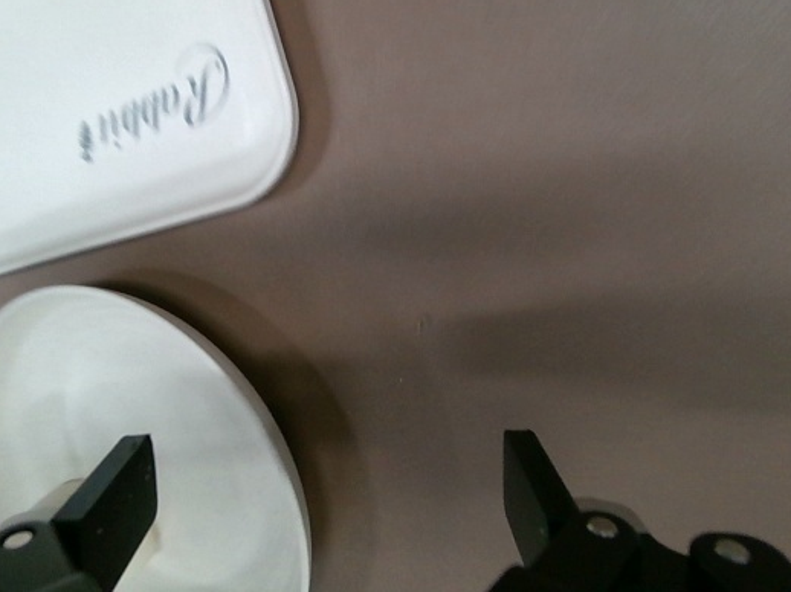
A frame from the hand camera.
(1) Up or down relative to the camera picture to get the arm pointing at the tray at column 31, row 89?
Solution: Up.
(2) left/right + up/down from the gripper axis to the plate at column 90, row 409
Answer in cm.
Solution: Left 12.7 cm, down 4.6 cm.
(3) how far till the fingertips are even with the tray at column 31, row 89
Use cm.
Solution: 11.5 cm.
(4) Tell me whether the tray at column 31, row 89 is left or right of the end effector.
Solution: Left.
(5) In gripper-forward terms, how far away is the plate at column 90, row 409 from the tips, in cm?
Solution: 12.8 cm.
